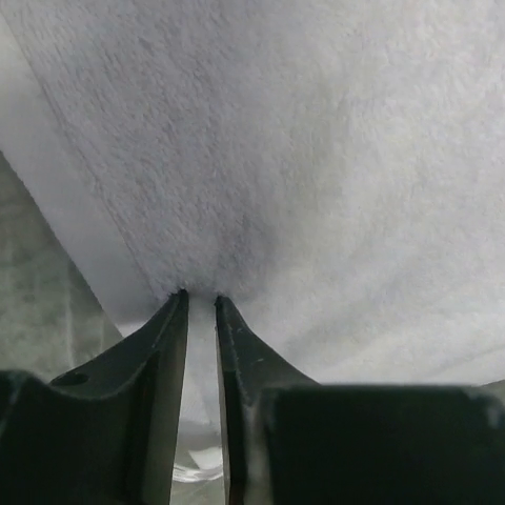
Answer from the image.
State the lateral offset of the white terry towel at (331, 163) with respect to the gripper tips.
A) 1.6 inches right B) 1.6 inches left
A
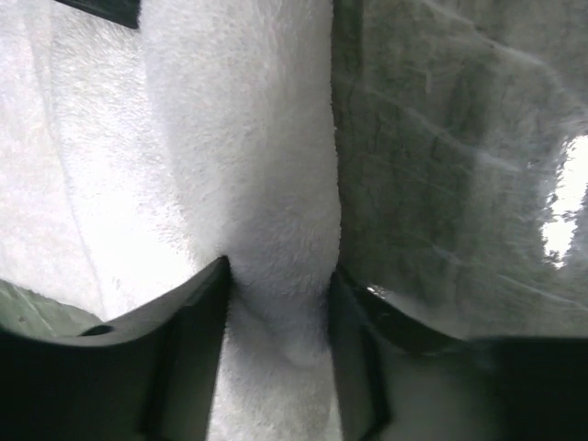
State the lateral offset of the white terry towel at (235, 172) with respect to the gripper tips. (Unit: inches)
0.5 inches left
